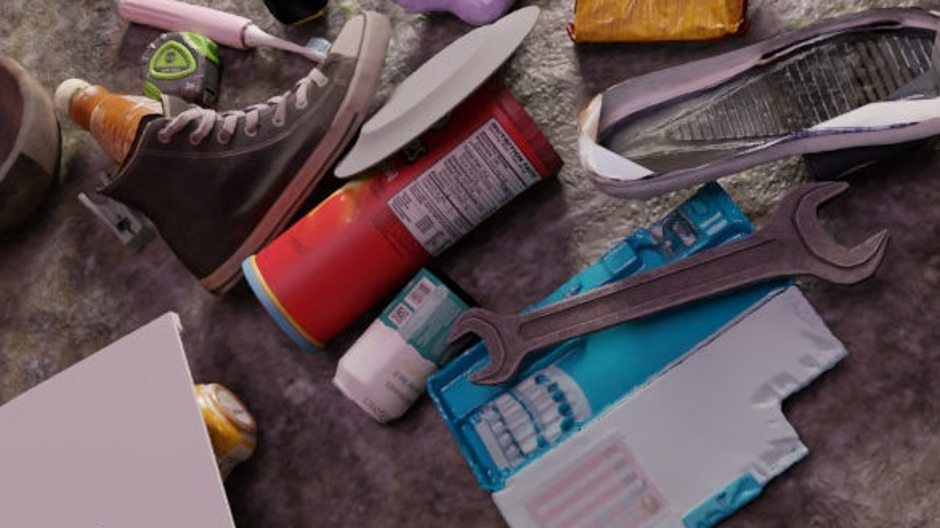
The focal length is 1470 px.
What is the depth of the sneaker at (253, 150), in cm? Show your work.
Opposite edges: (381, 13), (170, 250)
True size across the view ≈ 22.7 cm
Size in pixels = √((381 − 170)² + (250 − 13)²) = 317 px
Distance from the camera = focal length × true size ÷ size in pixels = 1470 × 22.7 ÷ 317 = 105.3 cm
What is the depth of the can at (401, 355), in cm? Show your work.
Opposite edges: (458, 291), (356, 406)
True size across the view ≈ 10.1 cm
Size in pixels = √((458 − 356)² + (406 − 291)²) = 154 px
Distance from the camera = focal length × true size ÷ size in pixels = 1470 × 10.1 ÷ 154 = 96.4 cm
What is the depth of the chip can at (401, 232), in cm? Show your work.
Opposite edges: (266, 311), (529, 114)
True size across the view ≈ 22.2 cm
Size in pixels = √((529 − 266)² + (311 − 114)²) = 329 px
Distance from the camera = focal length × true size ÷ size in pixels = 1470 × 22.2 ÷ 329 = 99.2 cm
